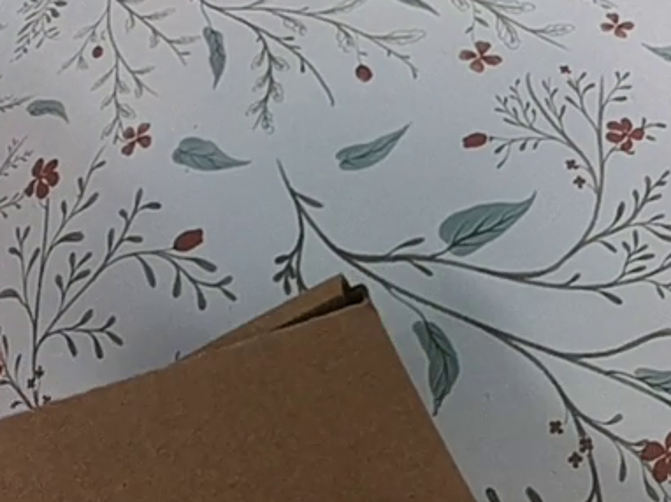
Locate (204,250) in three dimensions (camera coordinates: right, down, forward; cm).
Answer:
(-4.4, 0.0, 19.7)

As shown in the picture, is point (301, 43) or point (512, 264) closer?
point (512, 264)

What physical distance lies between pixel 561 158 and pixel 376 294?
0.07 m

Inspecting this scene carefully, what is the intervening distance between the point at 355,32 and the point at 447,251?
97mm

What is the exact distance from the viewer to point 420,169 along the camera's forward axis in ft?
0.62

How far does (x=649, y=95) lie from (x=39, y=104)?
0.25 m

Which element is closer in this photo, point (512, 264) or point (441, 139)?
point (512, 264)

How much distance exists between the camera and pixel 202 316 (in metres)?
0.19

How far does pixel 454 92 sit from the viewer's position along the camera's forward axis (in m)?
0.20

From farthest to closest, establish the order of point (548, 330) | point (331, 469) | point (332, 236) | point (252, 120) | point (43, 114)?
point (43, 114)
point (252, 120)
point (332, 236)
point (548, 330)
point (331, 469)

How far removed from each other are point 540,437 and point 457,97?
4.51 inches

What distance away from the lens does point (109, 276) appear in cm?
20.2

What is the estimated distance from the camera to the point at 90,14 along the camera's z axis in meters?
0.27

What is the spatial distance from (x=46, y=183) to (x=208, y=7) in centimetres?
10.0

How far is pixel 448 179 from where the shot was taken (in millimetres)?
186

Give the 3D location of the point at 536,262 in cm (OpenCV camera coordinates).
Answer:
(5.9, 0.3, 16.9)

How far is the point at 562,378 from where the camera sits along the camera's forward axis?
0.508 feet

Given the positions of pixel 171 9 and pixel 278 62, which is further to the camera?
pixel 171 9

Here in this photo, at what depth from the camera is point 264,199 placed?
0.20 m

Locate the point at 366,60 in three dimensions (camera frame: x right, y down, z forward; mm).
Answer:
(10, -70, 212)

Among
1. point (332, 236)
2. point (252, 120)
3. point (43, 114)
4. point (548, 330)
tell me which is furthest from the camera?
point (43, 114)

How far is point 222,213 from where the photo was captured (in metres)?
0.20
